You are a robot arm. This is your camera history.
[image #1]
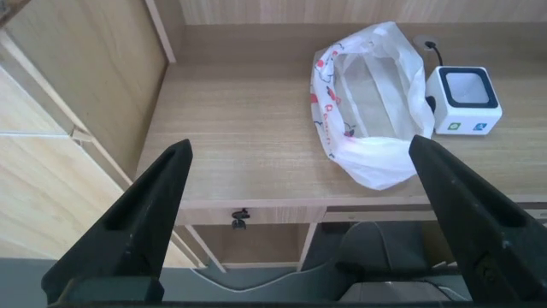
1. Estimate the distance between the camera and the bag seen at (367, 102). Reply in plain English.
21.8 inches.
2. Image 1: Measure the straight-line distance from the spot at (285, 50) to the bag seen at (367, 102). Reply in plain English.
About 9.1 inches.
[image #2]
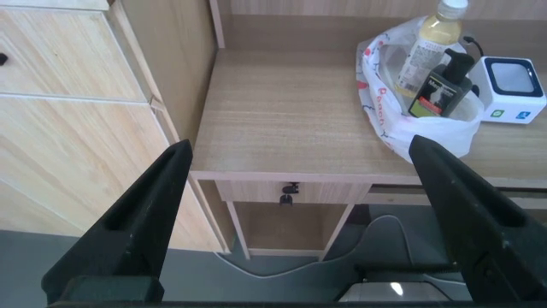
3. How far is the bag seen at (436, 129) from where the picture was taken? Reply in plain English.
Approximately 16.3 inches.
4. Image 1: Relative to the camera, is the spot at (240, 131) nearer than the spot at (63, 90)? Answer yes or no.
no
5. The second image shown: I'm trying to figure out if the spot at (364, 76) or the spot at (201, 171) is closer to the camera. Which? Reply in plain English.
The spot at (201, 171) sits closer.
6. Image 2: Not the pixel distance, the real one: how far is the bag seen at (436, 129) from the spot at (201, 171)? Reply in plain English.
The distance is about 14.4 inches.
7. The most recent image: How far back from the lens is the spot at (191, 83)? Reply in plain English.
Estimated at 20.8 inches.
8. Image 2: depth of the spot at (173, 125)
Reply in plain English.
Somewhere near 18.6 inches.
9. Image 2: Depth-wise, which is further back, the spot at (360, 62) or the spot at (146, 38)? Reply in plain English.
the spot at (360, 62)
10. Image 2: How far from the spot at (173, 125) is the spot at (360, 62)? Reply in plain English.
Just about 15.5 inches.
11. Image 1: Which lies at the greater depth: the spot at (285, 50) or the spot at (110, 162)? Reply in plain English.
The spot at (285, 50) is deeper.
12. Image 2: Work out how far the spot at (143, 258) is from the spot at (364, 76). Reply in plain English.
Estimated: 21.7 inches.
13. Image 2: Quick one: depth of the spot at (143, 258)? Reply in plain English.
Its depth is about 3.4 inches.
